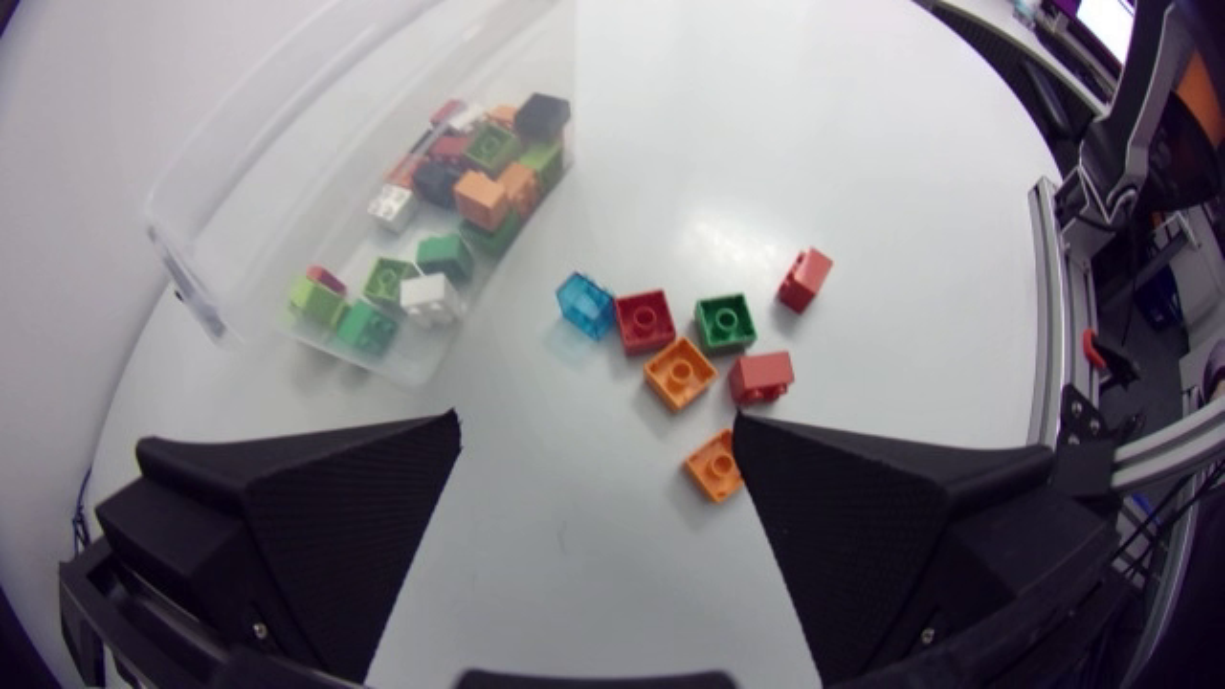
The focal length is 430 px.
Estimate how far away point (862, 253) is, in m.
0.292
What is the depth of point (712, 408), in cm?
25.6
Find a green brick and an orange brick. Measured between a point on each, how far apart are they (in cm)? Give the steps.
Green brick: at (720, 312), depth ≈ 25.9 cm
Orange brick: at (712, 467), depth ≈ 22.2 cm
Offset across the image ≈ 8.6 cm
Depth offset = 25.9 - 22.2 = 3.7 cm
Total distance = √(offset across the image² + depth offset²) = √(8.6² + 3.7²) = 9.4 cm
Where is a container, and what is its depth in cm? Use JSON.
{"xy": [270, 209], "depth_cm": 23.9}
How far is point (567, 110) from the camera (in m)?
0.293
